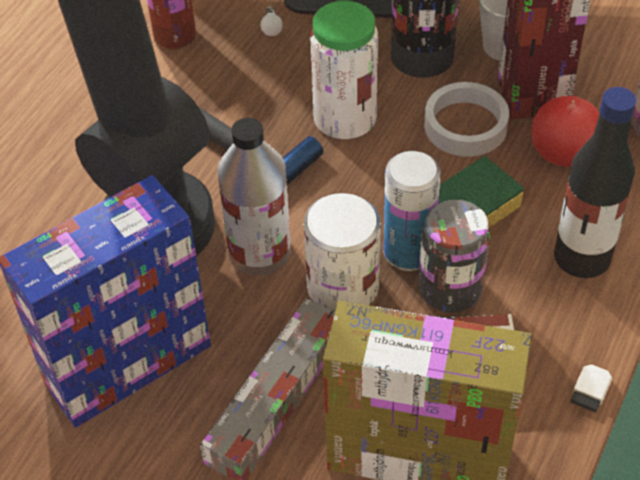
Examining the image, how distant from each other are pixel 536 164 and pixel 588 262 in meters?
0.164

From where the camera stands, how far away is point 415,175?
1.184m

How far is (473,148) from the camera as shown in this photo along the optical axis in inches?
53.85

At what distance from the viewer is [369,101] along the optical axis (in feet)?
4.468

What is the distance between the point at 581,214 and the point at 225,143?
0.410m

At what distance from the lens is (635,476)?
2051 mm

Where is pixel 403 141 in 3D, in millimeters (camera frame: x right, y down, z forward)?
(95, -112, 1394)

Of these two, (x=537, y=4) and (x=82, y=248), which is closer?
(x=82, y=248)

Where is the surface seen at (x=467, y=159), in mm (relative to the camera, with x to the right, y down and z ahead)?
(165, -90, 1375)

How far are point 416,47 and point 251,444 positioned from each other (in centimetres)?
54.1

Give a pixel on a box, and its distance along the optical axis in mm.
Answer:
[269, 394], 1145 mm

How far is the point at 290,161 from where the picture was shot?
1344mm

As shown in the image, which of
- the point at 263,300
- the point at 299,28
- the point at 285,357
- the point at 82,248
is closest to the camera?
the point at 82,248

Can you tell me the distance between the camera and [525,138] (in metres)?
1.393

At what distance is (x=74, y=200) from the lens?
135.1 cm

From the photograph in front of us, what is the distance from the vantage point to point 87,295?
3.447 feet

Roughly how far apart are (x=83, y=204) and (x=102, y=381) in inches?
10.56

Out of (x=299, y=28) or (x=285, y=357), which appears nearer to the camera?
(x=285, y=357)
